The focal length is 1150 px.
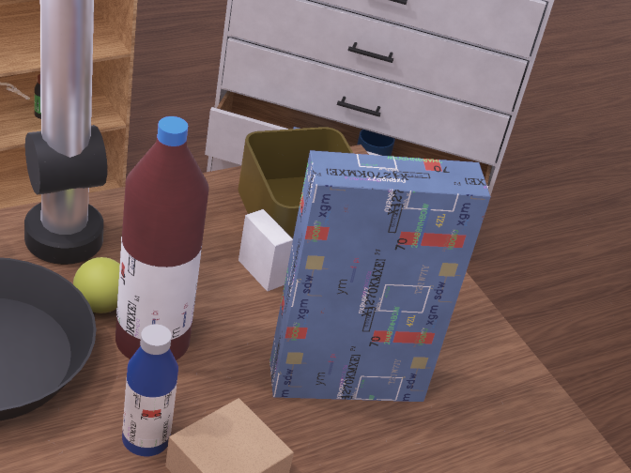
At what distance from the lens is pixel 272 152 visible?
1603mm

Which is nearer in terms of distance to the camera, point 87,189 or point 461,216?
point 461,216

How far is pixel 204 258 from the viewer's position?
4.885ft

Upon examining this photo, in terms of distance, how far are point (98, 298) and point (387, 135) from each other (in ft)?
5.065

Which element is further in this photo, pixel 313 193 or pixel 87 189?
pixel 87 189

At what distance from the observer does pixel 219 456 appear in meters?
1.185

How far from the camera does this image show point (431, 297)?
124.3cm

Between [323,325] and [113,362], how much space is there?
0.258 meters

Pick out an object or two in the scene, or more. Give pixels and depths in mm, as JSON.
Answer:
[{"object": "bottle", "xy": [150, 393], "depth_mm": 1169}, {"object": "ball", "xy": [99, 283], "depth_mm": 1340}, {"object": "box", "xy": [374, 275], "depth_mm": 1213}]

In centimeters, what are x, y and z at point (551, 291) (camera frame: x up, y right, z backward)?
(-14.0, 60.1, -291.3)

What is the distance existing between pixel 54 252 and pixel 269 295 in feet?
0.892

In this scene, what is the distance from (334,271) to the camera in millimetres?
1204

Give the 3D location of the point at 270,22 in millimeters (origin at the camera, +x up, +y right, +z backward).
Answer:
(500, -104, -2672)

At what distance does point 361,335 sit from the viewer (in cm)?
127.1

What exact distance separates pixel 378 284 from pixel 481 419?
24.4 centimetres

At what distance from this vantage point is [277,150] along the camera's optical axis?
1603 mm

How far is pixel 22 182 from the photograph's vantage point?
289.7 centimetres
